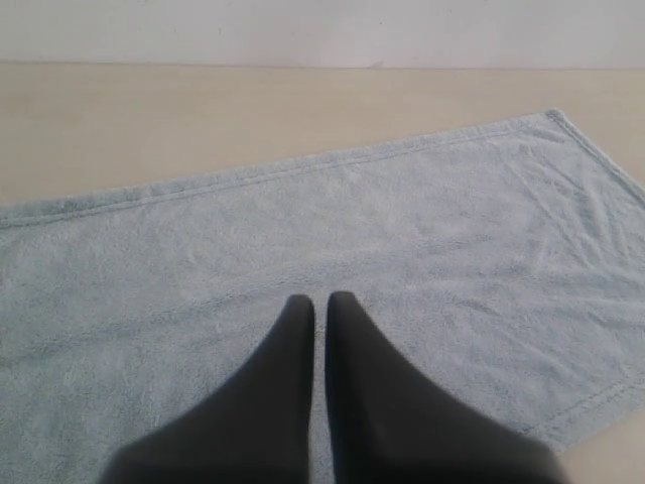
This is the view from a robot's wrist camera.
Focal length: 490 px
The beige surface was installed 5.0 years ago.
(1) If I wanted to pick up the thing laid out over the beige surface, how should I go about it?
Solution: Pinch a corner and lift gently.
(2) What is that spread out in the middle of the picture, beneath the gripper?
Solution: It is a soft greyish-blue towel.
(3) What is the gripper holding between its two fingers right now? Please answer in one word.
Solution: Nothing
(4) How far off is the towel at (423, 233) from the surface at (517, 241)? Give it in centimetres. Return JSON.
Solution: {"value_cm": 10.3}
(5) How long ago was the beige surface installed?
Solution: The beige surface was installed 5.0 years ago.
